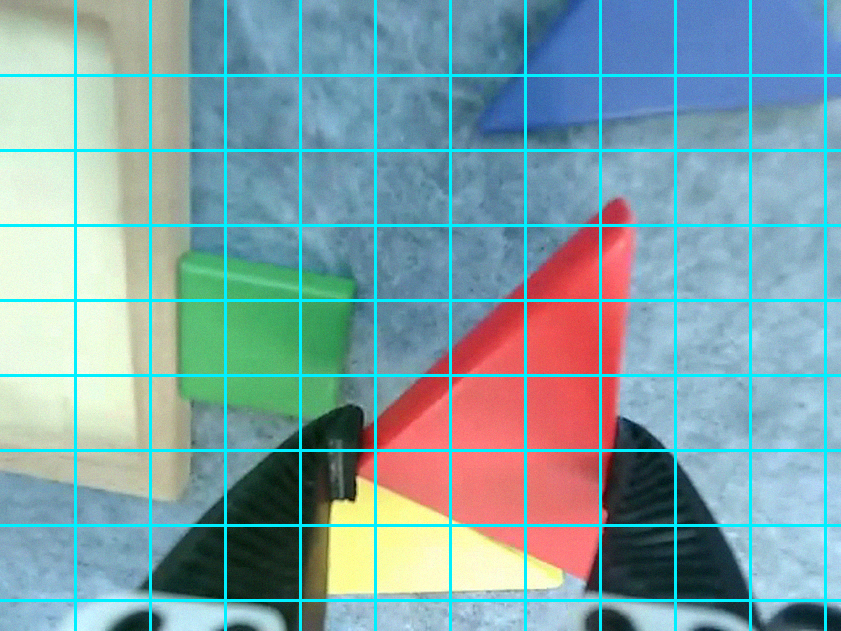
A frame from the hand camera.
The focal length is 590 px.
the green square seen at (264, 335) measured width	3.6 cm
